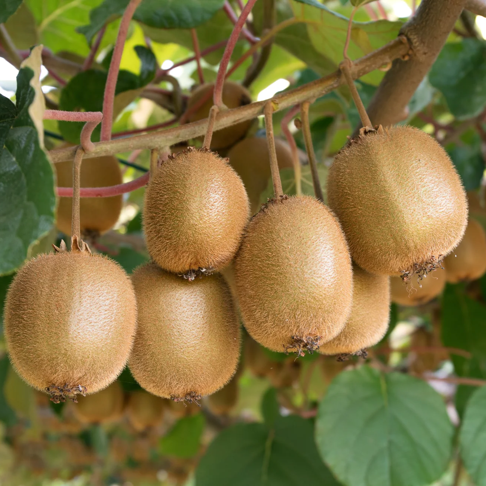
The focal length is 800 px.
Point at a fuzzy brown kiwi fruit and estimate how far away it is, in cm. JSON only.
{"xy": [294, 276], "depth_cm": 31.1}
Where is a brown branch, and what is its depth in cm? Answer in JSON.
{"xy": [241, 111], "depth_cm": 35.8}
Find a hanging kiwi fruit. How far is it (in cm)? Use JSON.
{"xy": [70, 317], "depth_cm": 30.0}
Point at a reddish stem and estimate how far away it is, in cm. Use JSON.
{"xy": [106, 189], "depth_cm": 36.7}
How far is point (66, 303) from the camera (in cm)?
30.2
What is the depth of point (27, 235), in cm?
30.4
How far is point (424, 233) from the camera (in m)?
0.319
